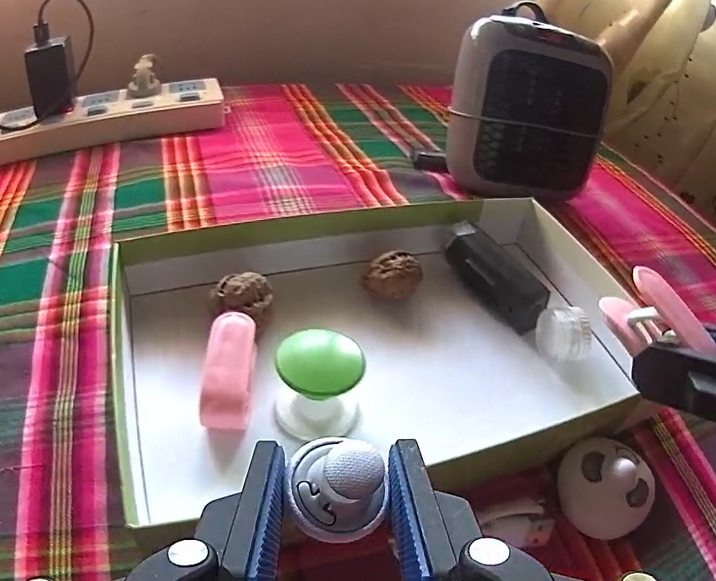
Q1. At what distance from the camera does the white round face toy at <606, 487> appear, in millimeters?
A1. 169mm.

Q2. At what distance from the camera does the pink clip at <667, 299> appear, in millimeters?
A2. 135mm.

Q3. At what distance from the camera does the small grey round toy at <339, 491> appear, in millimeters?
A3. 97mm.

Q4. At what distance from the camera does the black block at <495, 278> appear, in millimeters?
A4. 251mm.

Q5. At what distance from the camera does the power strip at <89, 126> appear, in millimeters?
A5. 366mm.

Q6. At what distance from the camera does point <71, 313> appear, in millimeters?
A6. 228mm.

